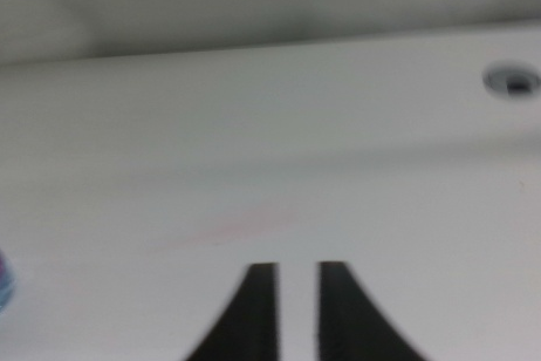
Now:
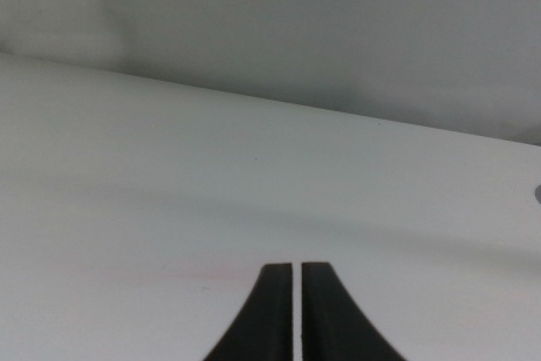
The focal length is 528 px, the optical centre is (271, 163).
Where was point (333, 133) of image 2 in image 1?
[297, 67]
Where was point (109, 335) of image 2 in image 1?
[158, 299]
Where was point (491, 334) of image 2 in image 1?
[450, 221]
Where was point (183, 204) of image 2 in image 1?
[184, 175]
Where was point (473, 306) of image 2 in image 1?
[434, 201]
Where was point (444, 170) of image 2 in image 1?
[401, 78]
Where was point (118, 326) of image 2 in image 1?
[163, 290]
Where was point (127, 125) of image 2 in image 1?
[117, 112]
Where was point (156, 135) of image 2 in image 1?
[144, 114]
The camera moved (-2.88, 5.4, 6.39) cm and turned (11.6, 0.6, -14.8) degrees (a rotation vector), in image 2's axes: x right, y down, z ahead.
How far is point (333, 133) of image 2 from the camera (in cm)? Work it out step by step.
In image 1: (297, 67)
Lens distortion: small
Without the rotation = (297, 67) rotated by (-11.6, -0.6, 14.8) degrees = (301, 183)
Shift in y = 183 - 133 = 50 px
Pixels from centre = 183 - 163 = 20 px
Depth = (focal length * move down - pixels from centre * move ahead) / shift = (528 * 5.4 - 20 * 6.39) / 50 = (2851.2 - 127.8) / 50 = 2723.4 / 50 = 54.5 cm
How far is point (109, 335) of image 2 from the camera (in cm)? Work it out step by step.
In image 1: (158, 299)
Lens distortion: small
Without the rotation = (158, 299) rotated by (-11.6, -0.6, 14.8) degrees = (96, 382)
Shift in y = 382 - 335 = 47 px
Pixels from centre = 382 - 163 = 219 px
Depth = (focal length * move down - pixels from centre * move ahead) / shift = (528 * 5.4 - 219 * 6.39) / 47 = (2851.2 - 1399.41) / 47 = 1451.79 / 47 = 30.9 cm
